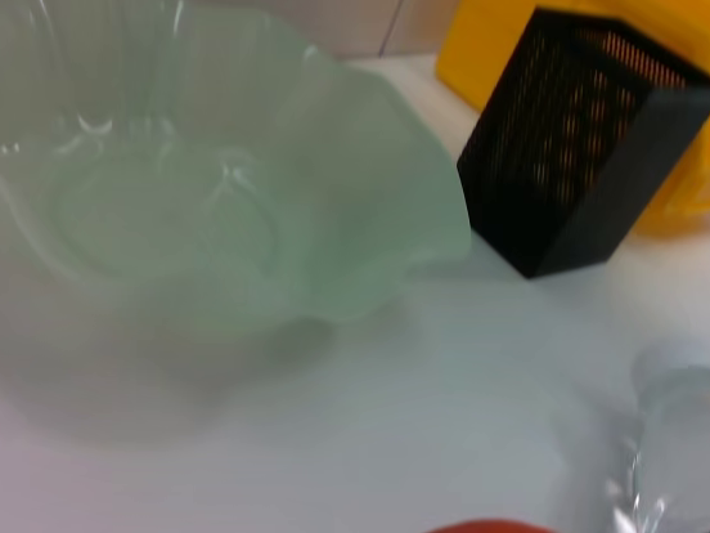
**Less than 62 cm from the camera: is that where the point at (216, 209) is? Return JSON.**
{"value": true}

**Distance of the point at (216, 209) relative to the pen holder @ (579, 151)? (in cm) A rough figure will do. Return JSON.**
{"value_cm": 16}

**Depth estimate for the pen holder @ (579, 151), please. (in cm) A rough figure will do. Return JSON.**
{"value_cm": 35}

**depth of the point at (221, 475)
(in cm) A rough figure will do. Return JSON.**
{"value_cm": 24}

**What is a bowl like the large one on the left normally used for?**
It is normally used for holding or serving food, such as fruit or salad.

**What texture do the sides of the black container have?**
They have a mesh-like texture with many small holes.

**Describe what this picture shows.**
A pale green bowl with a wavy rim sits on a white surface near a black mesh holder, with something yellow behind the holder, a clear shiny object at the lower right and part of a red object at the bottom edge.

